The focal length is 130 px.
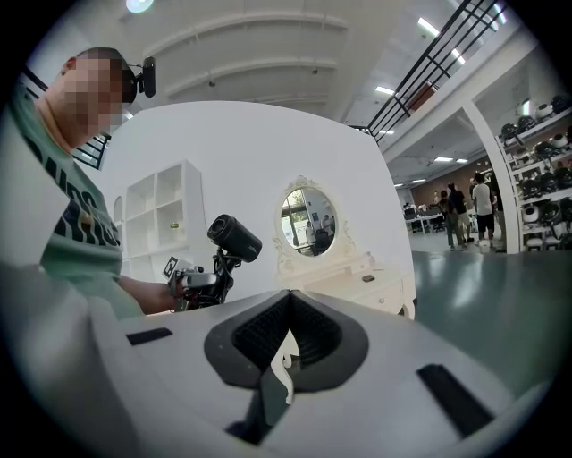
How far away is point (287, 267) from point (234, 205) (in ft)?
2.150

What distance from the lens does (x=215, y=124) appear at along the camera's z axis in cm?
112.3

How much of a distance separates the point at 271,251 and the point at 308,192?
23.23 inches

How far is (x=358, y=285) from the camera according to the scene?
2.441 ft

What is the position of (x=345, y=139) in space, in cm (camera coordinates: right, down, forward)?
(60.7, -91.1, 122.6)

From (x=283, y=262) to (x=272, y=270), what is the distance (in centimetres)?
11.0

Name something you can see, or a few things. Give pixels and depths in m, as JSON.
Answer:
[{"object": "table", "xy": [353, 274], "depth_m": 0.944}, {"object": "hair dryer", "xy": [235, 237], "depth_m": 0.268}]

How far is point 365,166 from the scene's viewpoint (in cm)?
120.5

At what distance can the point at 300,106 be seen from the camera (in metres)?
3.279

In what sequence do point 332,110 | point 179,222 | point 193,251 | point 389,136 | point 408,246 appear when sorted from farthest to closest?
1. point 332,110
2. point 389,136
3. point 408,246
4. point 179,222
5. point 193,251

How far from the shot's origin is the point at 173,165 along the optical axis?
84.0 cm

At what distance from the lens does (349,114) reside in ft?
11.232

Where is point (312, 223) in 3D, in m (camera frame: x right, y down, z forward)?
(0.206, -0.024, 1.130)

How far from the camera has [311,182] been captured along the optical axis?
3.592 ft

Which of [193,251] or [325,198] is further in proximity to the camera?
[325,198]

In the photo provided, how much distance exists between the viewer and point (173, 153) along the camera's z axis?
1.051m

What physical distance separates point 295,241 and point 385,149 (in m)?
3.899

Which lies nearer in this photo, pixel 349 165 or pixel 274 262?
pixel 274 262
